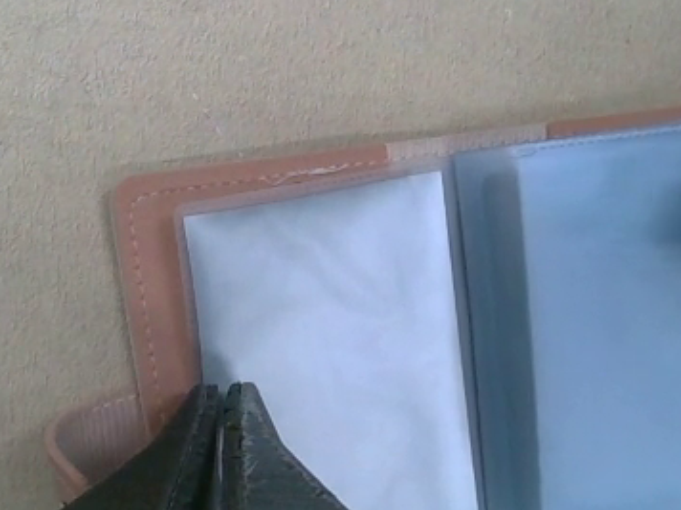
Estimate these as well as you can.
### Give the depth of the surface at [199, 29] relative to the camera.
14.8 cm

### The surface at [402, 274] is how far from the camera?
16.0 cm

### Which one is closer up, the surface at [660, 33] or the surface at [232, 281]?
the surface at [232, 281]

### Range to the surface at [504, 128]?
17.8 cm

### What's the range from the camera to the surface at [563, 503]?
17.2 cm

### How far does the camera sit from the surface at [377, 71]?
16.4 cm

